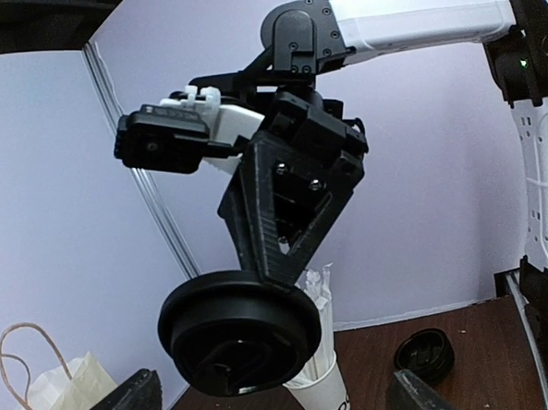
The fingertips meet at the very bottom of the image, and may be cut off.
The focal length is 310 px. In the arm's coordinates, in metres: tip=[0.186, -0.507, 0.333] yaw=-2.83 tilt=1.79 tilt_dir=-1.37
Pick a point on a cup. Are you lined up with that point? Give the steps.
Cup: at (323, 398)
Going straight down, the gripper lands: below the picture
Offset right in the picture ≈ -0.037 m
Offset up in the picture ≈ 0.254 m
Picture right, in the arm's axes = (cos(yaw), sin(yaw)) = (cos(-2.83), sin(-2.83)) = (-0.952, -0.307)
Picture up, in the arm's axes = (-sin(yaw), cos(yaw)) = (0.307, -0.952)
Move = offset right * picture right + offset up * picture up = -0.037 * (-0.952, -0.307) + 0.254 * (0.307, -0.952) = (0.113, -0.230) m
New position = tip + move = (0.186, -0.507) + (0.113, -0.230) = (0.299, -0.737) m
Length of the move = sqrt(0.113^2 + (-0.230)^2) = 0.256 m
Lined up (within 0.02 m)? 0.256 >= 0.02, so no
